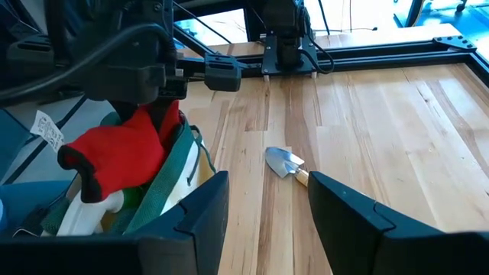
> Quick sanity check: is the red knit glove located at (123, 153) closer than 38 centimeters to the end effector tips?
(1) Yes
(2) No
1
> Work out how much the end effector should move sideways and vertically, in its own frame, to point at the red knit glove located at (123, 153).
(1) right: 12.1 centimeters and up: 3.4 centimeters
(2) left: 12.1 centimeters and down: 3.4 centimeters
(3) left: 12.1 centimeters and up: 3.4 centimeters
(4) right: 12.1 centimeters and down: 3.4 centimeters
2
